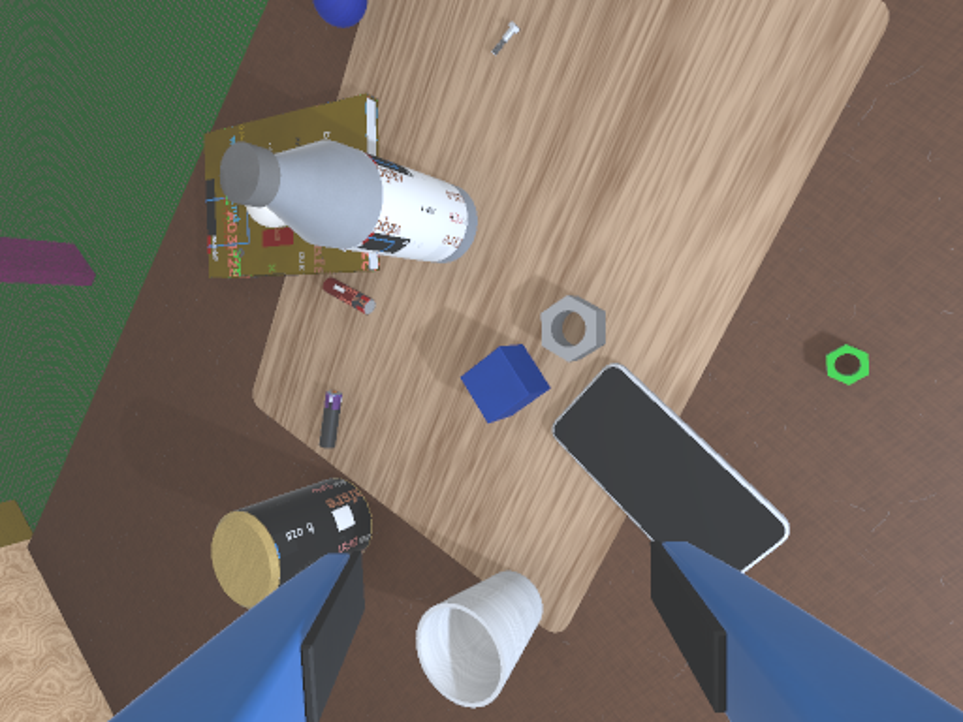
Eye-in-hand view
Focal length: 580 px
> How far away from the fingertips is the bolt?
15.4 inches
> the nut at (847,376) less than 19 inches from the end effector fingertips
yes
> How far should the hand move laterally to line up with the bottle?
left 3.1 inches
